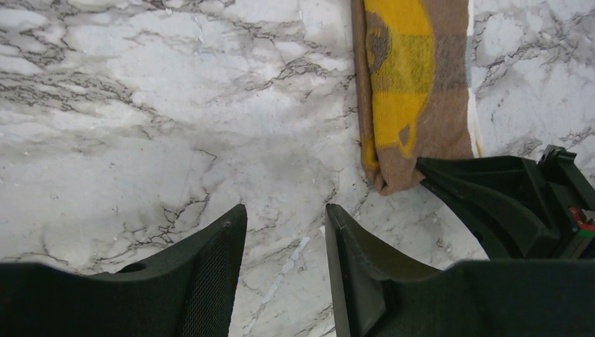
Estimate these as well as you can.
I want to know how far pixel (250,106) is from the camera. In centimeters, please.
Roughly 21 cm.
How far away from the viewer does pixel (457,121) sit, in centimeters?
The depth is 29 cm.
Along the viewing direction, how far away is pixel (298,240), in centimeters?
Roughly 25 cm.
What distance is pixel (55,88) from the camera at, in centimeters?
Close to 16 cm.
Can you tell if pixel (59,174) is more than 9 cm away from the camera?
Yes.
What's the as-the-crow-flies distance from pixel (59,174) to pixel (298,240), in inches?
Straight line: 6 in.
